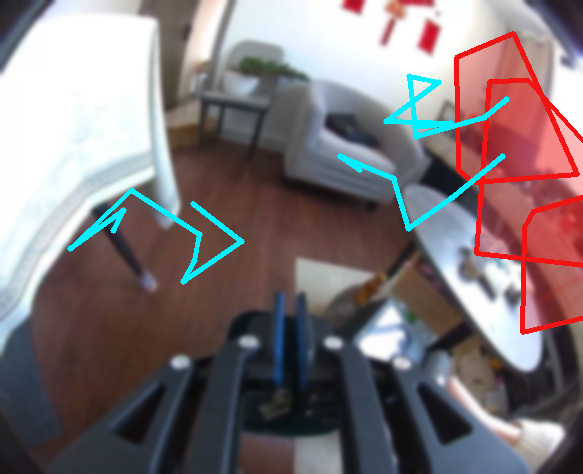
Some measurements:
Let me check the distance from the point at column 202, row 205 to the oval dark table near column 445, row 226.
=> Around 37.3 inches
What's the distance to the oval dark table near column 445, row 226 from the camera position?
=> Around 13.3 inches
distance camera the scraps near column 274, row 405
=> Around 18.6 inches
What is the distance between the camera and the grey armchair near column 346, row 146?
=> Around 41.9 inches
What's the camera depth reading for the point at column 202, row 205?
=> Around 38.4 inches
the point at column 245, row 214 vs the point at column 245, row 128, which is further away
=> The point at column 245, row 128
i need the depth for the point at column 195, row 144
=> Around 56.0 inches
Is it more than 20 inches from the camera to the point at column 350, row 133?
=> Yes
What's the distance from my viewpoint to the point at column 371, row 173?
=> Around 43.9 inches
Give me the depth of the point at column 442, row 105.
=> Around 49.7 inches
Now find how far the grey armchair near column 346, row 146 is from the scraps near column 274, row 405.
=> Around 45.1 inches
